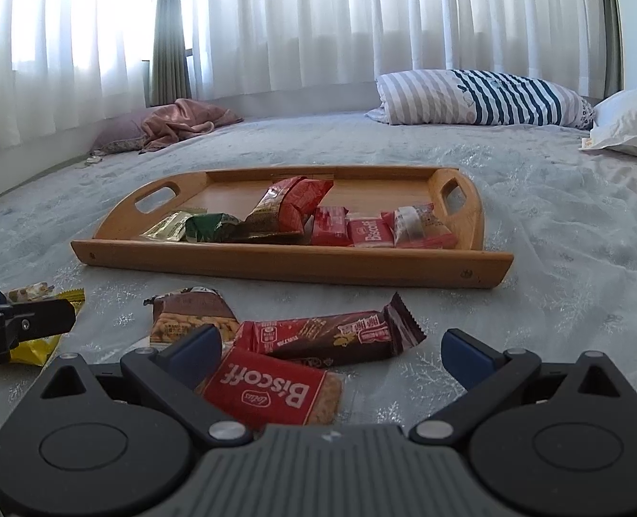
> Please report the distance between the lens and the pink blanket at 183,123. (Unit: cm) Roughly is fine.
114 cm.
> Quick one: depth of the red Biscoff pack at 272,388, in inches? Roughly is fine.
5 in.
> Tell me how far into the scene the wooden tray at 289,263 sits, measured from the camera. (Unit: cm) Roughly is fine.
24 cm.
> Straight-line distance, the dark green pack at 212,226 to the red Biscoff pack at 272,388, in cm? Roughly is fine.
18 cm.
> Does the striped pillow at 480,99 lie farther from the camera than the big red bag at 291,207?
Yes.
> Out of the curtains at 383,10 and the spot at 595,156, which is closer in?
The spot at 595,156.
